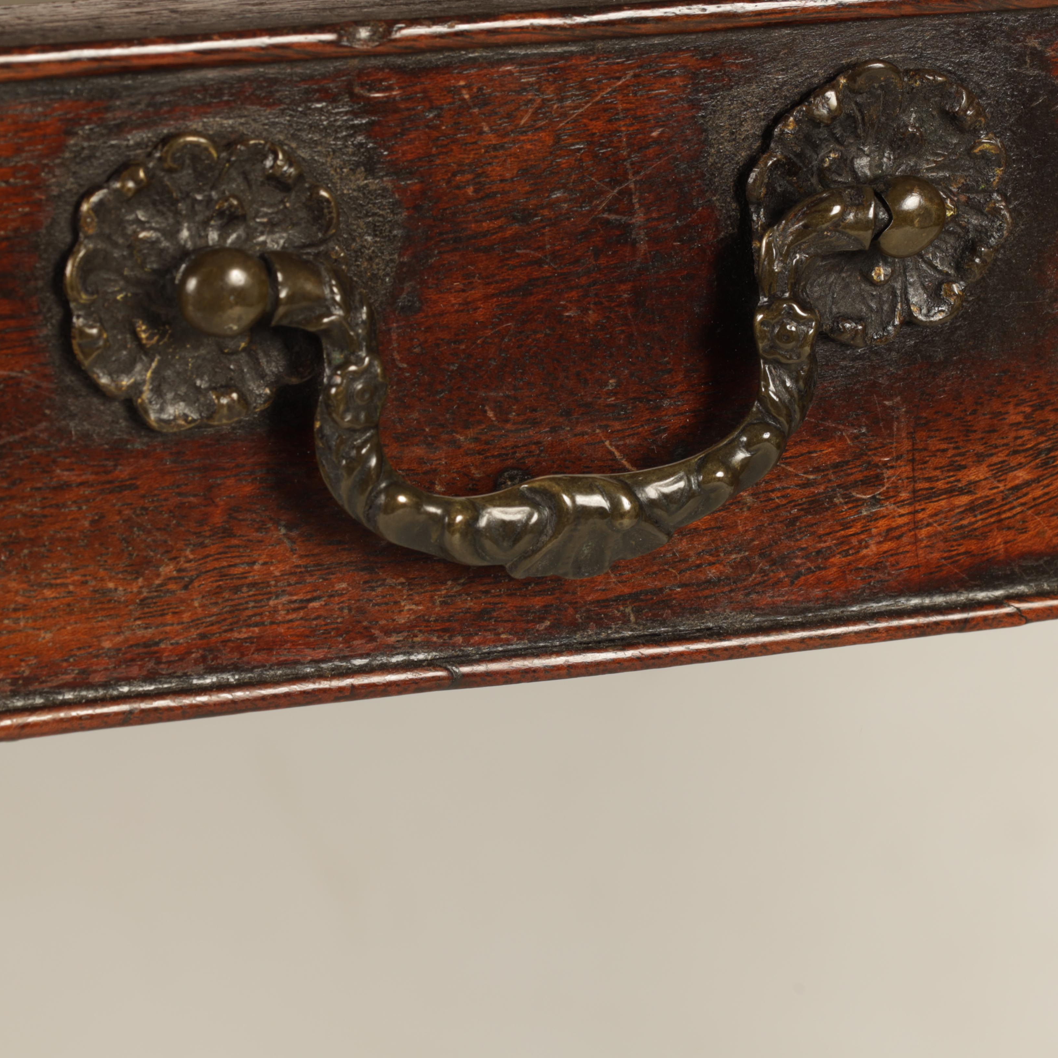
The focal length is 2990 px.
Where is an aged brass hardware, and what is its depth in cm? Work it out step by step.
Location: (275, 268)
Edges: (77, 360), (991, 254)
Apparent size = √((991 - 77)² + (360 - 254)²) = 920 px
Real size ≈ 11.2 cm
Depth = focal length · real size / apparent size = 2990 · 11.2 / 920 = 36.4 cm
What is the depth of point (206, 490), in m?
0.372
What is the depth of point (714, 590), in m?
0.396
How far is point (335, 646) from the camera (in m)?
0.387
